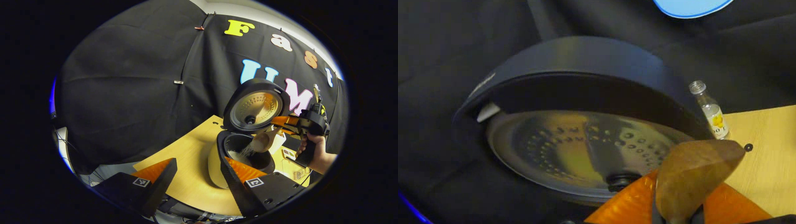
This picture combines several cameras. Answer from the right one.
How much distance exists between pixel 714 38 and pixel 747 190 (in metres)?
0.495

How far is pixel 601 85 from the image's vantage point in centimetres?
9.2

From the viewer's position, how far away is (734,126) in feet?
1.645

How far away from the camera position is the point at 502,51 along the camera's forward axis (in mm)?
1028

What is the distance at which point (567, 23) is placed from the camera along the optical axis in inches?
30.30

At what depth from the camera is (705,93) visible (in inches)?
17.63

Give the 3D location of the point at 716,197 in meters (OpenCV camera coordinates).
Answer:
(0.057, 0.055, 0.093)

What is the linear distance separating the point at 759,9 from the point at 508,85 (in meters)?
0.600

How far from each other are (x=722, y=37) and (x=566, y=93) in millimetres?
603

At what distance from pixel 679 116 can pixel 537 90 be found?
72 mm

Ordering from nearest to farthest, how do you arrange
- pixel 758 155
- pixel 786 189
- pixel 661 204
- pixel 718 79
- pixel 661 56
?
pixel 661 204 < pixel 786 189 < pixel 758 155 < pixel 718 79 < pixel 661 56

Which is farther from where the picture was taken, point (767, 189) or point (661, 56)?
point (661, 56)

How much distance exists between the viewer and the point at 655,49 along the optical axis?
0.663 meters

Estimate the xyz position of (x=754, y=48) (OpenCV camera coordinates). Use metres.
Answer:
(0.443, -0.199, 0.456)

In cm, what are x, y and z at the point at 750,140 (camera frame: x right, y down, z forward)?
(36.7, 9.9, 42.5)

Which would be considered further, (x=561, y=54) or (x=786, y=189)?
(x=786, y=189)

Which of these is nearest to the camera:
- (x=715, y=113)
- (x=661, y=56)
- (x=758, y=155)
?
(x=758, y=155)

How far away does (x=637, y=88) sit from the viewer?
9.2 centimetres

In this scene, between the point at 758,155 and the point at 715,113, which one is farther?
the point at 715,113

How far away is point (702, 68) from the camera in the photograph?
23.68 inches

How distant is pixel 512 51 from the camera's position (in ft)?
3.278

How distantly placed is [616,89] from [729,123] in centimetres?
57.4

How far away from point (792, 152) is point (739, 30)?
1.360 ft
